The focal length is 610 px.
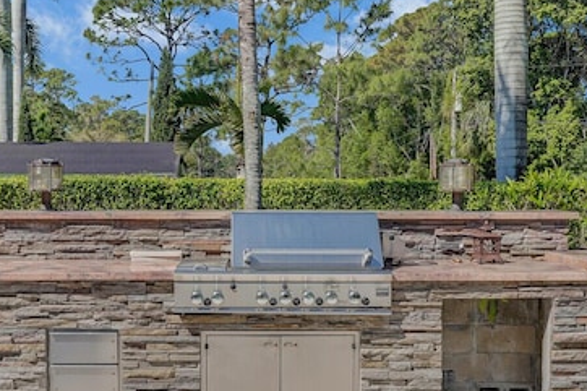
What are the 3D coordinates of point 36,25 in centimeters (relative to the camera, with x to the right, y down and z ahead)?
(-855, -566, 1984)

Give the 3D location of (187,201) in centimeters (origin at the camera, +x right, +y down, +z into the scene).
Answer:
(-168, 10, 951)

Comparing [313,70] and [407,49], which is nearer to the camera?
[313,70]

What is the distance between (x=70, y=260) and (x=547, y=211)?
4445 millimetres

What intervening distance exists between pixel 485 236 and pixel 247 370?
2371 mm

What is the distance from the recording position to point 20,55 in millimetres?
15937

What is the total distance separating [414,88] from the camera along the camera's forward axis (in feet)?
83.0

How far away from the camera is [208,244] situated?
569 cm

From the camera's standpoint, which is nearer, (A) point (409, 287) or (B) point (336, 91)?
(A) point (409, 287)

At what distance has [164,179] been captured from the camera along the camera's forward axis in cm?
983

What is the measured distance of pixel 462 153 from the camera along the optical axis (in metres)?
19.0

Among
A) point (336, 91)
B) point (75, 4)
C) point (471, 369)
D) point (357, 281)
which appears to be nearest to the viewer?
point (357, 281)

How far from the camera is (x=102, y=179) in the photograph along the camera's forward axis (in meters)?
9.64

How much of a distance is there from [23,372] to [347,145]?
71.4 ft

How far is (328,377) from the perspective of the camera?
4.40 metres

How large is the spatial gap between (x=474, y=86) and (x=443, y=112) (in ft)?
6.41

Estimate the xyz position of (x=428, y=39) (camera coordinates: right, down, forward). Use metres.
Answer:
(5.86, -6.78, 27.47)

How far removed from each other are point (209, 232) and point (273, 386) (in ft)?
6.30

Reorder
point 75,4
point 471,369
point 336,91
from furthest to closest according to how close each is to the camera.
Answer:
point 75,4
point 336,91
point 471,369

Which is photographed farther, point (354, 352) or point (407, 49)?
point (407, 49)

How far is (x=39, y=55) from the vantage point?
2045 cm

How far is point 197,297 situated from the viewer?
414cm

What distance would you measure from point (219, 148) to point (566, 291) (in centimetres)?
3609
